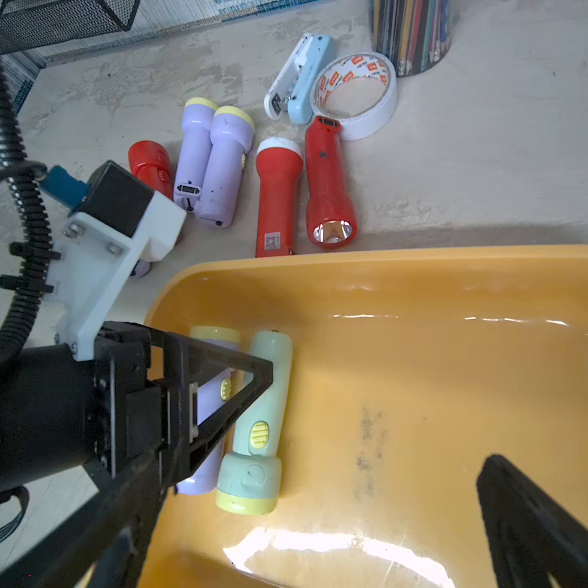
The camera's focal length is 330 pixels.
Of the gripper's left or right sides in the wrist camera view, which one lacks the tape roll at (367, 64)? Left
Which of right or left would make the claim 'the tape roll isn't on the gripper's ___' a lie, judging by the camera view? Right
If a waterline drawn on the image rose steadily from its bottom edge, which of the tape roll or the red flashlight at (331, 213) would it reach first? The red flashlight
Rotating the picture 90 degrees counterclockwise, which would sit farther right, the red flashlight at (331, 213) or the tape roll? The red flashlight
